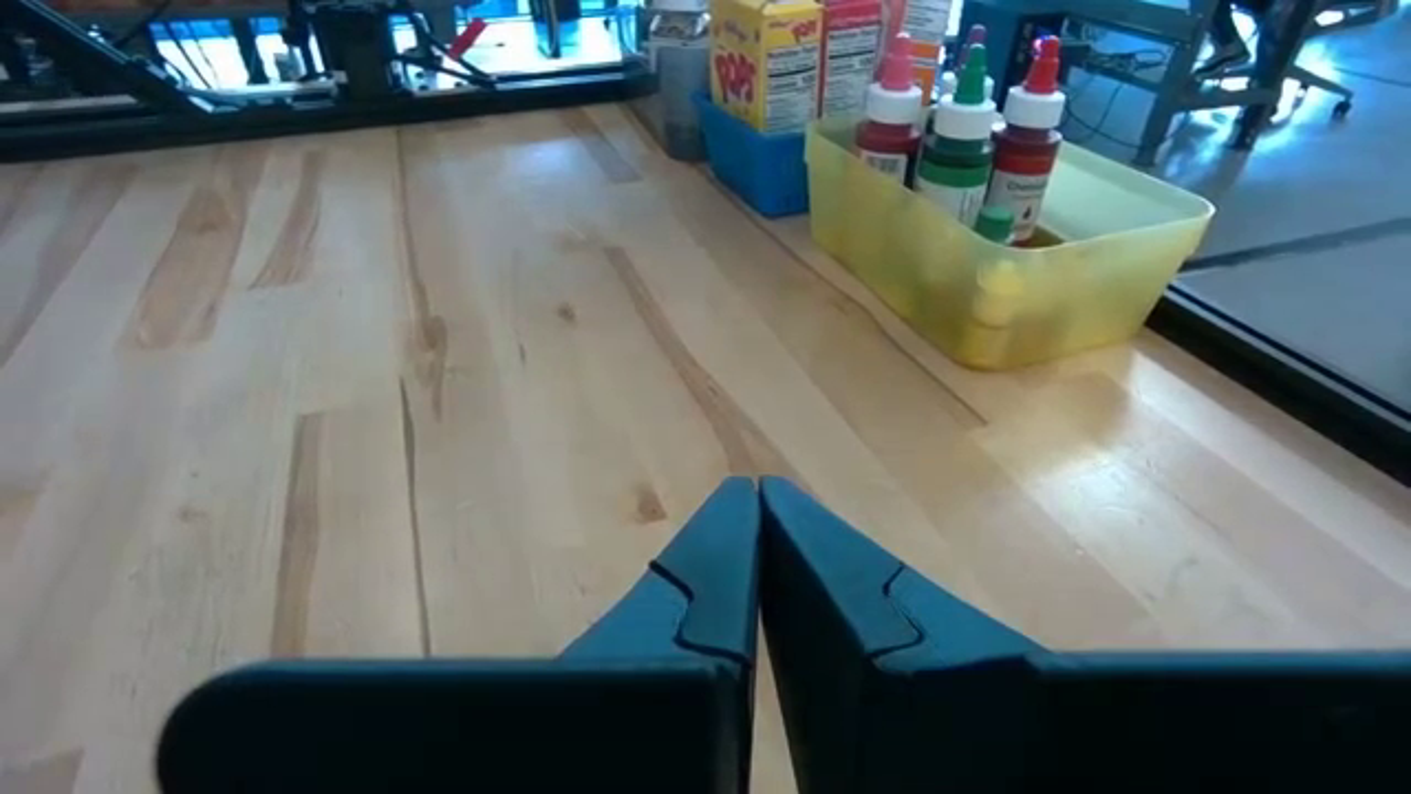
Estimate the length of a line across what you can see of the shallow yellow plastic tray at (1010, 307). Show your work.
Real size ≈ 18.8 cm
Edge pixels: (812, 232), (1176, 272)
Apparent size = √((1176 - 812)² + (272 - 232)²) = 366 px
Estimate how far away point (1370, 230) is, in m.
2.328
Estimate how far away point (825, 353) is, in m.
0.346
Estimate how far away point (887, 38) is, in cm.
44.6
